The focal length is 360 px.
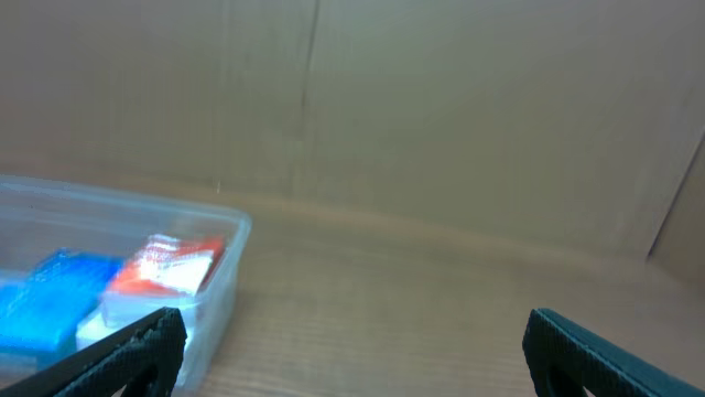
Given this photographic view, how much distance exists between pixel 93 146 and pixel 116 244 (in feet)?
1.269

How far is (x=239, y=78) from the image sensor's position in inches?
23.25

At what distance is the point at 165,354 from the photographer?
8.7 cm

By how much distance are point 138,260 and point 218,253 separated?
66mm

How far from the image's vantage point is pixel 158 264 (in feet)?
1.005

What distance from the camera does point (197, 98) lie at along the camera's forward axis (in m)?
0.604

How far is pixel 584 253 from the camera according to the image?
2.095 feet

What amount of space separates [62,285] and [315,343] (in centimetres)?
23.4

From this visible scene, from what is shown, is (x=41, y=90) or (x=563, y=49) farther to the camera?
(x=41, y=90)

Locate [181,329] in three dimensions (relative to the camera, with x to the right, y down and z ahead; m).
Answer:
(-0.045, 0.035, 0.095)

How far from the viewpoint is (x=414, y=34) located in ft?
1.825

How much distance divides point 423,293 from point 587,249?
40.1cm

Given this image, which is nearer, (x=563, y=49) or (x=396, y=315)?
(x=396, y=315)

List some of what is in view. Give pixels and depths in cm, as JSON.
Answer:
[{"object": "brown cardboard wall", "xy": [442, 99], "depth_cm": 58.8}]

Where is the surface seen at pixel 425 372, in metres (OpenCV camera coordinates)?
(0.073, 0.167, 0.340)

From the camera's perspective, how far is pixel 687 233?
0.630 metres

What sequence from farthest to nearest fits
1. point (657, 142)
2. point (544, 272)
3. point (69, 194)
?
point (657, 142) → point (544, 272) → point (69, 194)

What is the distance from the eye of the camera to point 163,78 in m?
0.595
